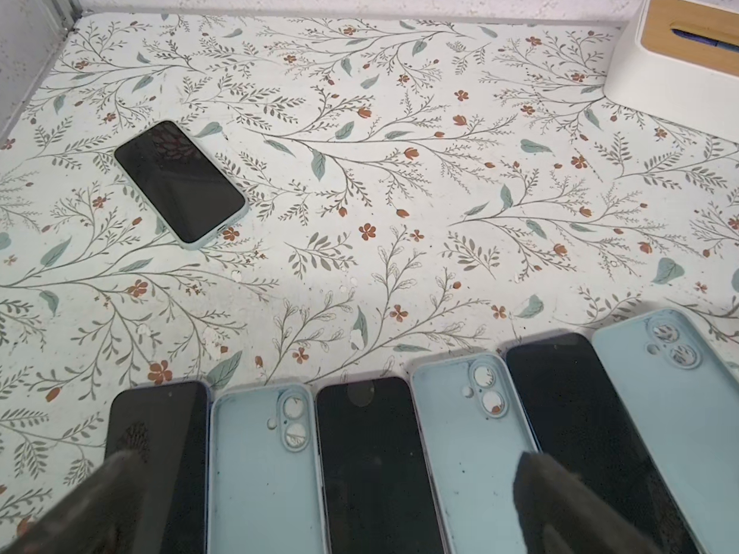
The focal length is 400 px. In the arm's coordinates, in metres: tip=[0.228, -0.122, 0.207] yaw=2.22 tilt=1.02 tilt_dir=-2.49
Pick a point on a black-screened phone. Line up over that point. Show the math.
Black-screened phone: pixel (582, 426)
Spot straight below the gripper: (323, 499)
Error right in the picture ≈ 0.183 m
Error up in the picture ≈ 0.039 m
Picture right, in the arm's axes = (cos(yaw), sin(yaw)) = (cos(2.22), sin(2.22)) = (-0.605, 0.797)
Picture up, in the arm's axes = (-sin(yaw), cos(yaw)) = (-0.797, -0.605)
Move = error right * picture right + error up * picture up = 0.183 * (-0.605, 0.797) + 0.039 * (-0.797, -0.605) = (-0.142, 0.122) m
Target = tip + move = (0.228, -0.122) + (-0.142, 0.122) = (0.086, 0.000) m
Distance to move = sqrt((-0.142)^2 + 0.122^2) = 0.187 m
Lined up to begin with (within 0.02 m)? 0.187 >= 0.02, so no
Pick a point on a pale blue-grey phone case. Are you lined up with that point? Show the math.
Pale blue-grey phone case: pixel (265, 486)
Spot straight below the gripper: (323, 499)
Error right in the picture ≈ -0.040 m
Error up in the picture ≈ 0.007 m
Picture right, in the arm's axes = (cos(yaw), sin(yaw)) = (cos(2.22), sin(2.22)) = (-0.605, 0.797)
Picture up, in the arm's axes = (-sin(yaw), cos(yaw)) = (-0.797, -0.605)
Move = error right * picture right + error up * picture up = -0.040 * (-0.605, 0.797) + 0.007 * (-0.797, -0.605) = (0.019, -0.036) m
Target = tip + move = (0.228, -0.122) + (0.019, -0.036) = (0.247, -0.158) m
Distance to move = sqrt(0.019^2 + (-0.036)^2) = 0.041 m
Lined up (within 0.02 m)? 0.041 >= 0.02, so no
